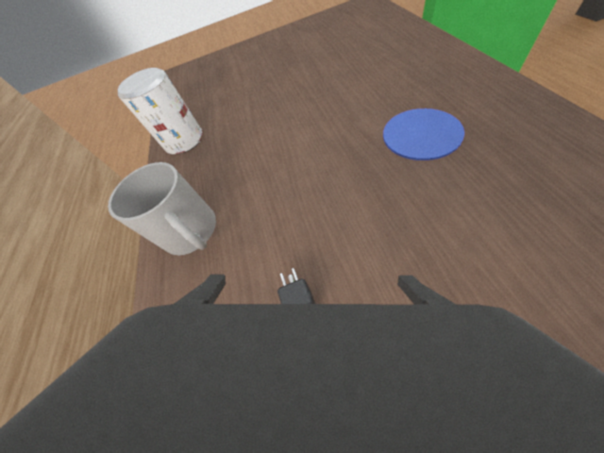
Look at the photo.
What's the depth to the surface at (206, 218)? No need to be exact.

30 cm

What depth would a depth sensor at the camera report for the coaster at (423, 134)? No need to be exact.

33 cm

Which is closer to the camera if you compare the can at (160, 110) and the mug at (155, 223)?

the mug

Camera distance of the surface at (83, 177)? No need to be exact.

69 cm

I'm wondering how far the surface at (603, 55) is from the coaster at (423, 134). No need to be exact.

246 cm

Between the can at (160, 110) and the mug at (155, 223), how far is it? No need to be exact.

21 cm

